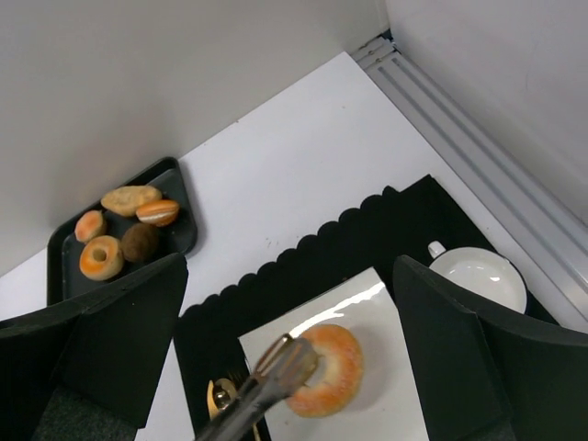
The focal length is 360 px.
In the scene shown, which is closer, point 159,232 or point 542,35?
point 542,35

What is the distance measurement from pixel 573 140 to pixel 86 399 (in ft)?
1.619

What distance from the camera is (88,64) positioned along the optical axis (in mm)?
542

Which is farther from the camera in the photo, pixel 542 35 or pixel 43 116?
pixel 43 116

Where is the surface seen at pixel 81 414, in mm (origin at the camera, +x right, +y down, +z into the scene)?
(-50, 44, 81)

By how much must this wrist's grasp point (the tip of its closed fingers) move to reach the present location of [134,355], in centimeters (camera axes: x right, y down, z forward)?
(-4.3, 2.1, -4.4)

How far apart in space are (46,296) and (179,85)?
19.65 inches

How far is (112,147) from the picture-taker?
66.5 centimetres

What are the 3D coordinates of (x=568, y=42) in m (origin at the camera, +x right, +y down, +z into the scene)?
(0.251, -0.165, 0.336)

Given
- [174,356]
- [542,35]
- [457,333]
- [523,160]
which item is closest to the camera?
[457,333]

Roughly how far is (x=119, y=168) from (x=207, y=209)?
0.692 feet

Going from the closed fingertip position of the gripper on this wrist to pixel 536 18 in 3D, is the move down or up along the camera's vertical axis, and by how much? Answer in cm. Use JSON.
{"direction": "up", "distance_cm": 21.7}

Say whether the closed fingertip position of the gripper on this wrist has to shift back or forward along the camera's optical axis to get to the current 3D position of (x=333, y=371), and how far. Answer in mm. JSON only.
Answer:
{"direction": "forward", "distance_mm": 224}

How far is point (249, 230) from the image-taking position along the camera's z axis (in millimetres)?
601

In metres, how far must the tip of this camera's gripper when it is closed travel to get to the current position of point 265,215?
0.458

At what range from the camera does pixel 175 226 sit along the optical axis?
665 mm

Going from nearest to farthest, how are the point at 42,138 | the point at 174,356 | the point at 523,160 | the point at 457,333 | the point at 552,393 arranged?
the point at 552,393, the point at 457,333, the point at 523,160, the point at 174,356, the point at 42,138

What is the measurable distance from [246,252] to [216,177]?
179 millimetres

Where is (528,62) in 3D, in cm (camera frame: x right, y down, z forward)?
(25.2, -17.3, 39.6)

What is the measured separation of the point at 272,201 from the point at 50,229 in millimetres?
506

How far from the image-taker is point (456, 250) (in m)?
0.417

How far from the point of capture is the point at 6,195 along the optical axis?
65.5cm

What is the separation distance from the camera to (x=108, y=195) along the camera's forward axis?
2.331ft

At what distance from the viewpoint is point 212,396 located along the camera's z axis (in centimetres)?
49.0

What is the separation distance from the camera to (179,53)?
1.914 feet

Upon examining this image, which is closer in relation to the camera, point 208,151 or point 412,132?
point 412,132

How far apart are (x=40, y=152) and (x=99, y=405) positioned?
0.686 meters
